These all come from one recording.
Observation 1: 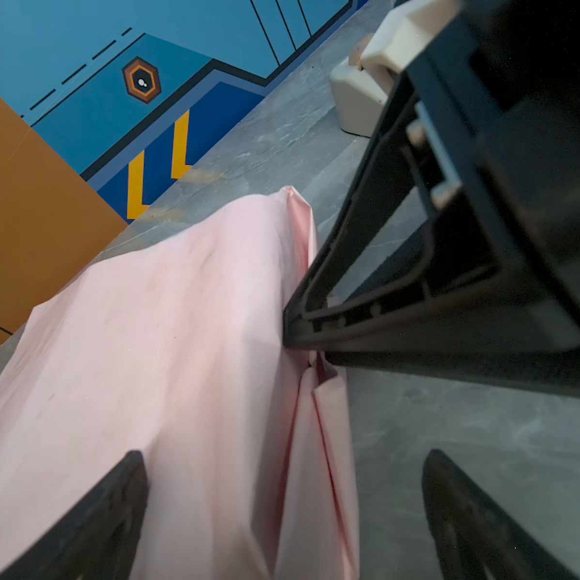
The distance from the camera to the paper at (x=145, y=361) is 13.2 centimeters.
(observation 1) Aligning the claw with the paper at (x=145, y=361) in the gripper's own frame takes 5.6 centimeters left and 0.2 centimeters up.
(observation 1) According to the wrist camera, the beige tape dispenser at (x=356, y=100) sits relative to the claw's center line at 9.5 centimeters up.
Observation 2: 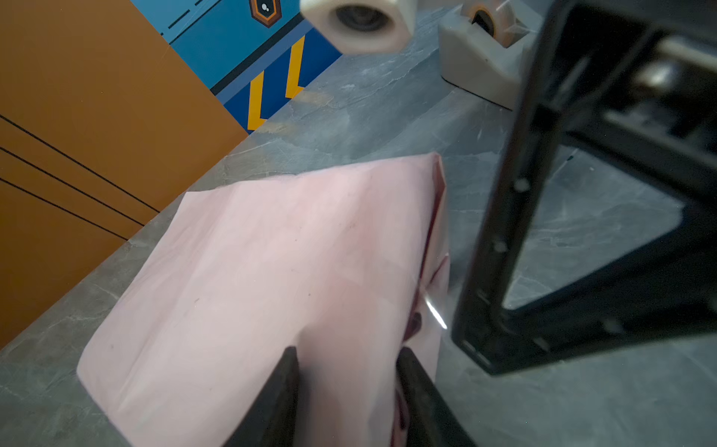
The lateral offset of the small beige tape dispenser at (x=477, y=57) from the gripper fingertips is 10.9 centimeters right.
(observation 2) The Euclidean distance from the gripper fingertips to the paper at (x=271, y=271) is 5.4 centimeters.
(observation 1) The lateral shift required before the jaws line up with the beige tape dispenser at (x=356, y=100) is 6.4 centimeters right.
